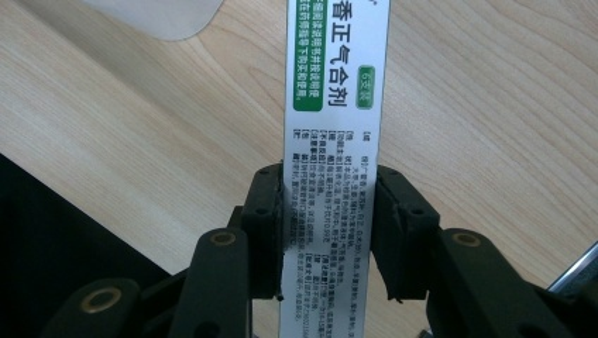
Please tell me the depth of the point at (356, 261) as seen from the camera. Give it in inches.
Around 3.8 in.

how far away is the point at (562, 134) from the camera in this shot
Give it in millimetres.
Around 176 mm.

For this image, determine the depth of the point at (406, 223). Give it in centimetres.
Around 7.5 cm.

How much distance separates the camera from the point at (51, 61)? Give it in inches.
Around 6.9 in.

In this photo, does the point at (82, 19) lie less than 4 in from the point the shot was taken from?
No.

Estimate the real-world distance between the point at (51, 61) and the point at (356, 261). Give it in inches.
Around 7.9 in.

